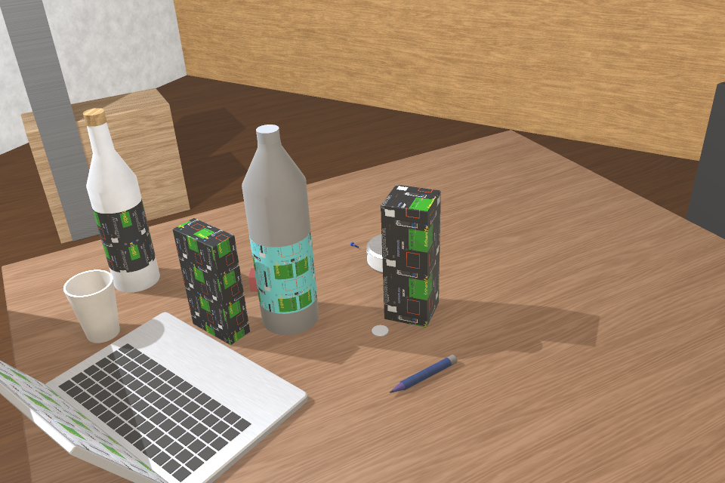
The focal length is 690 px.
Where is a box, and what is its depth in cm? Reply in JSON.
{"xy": [411, 253], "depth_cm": 97.1}
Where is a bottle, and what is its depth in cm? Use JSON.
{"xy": [280, 237], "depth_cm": 94.1}
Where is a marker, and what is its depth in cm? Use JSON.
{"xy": [425, 373], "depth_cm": 92.9}
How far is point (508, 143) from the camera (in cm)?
158.7
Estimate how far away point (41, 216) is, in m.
3.080
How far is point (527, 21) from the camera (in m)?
3.372
